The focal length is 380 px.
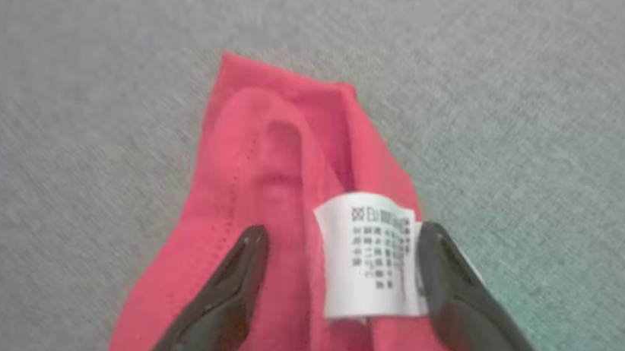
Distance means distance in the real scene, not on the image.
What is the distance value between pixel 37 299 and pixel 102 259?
0.090 ft

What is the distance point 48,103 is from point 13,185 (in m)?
0.035

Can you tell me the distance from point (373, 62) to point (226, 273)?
0.100m

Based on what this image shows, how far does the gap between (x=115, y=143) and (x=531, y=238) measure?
154mm

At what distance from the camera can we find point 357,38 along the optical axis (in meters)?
0.152

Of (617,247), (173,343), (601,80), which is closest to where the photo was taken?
(173,343)

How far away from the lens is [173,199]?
0.137 meters

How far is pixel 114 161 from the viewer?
0.475 feet

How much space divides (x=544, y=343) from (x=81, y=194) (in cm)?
16.8

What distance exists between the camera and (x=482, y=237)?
122 millimetres

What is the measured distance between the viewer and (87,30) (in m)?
0.165

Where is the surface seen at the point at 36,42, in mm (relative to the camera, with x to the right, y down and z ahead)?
(-116, -56, 166)

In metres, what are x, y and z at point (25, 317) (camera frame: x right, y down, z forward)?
(-0.101, 0.050, 0.132)

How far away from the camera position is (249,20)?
158 mm

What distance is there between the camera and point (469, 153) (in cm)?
13.2

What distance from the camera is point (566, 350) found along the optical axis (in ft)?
0.357

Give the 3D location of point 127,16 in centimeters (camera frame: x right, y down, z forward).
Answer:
(-7.6, -6.6, 16.5)

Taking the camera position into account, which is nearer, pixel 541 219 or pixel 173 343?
pixel 173 343

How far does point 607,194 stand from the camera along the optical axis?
124mm

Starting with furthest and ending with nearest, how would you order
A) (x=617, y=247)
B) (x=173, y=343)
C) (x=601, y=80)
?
(x=601, y=80) → (x=617, y=247) → (x=173, y=343)

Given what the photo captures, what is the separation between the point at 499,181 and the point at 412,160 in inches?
1.23

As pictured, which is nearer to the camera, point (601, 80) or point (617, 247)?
point (617, 247)

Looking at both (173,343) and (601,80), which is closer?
(173,343)
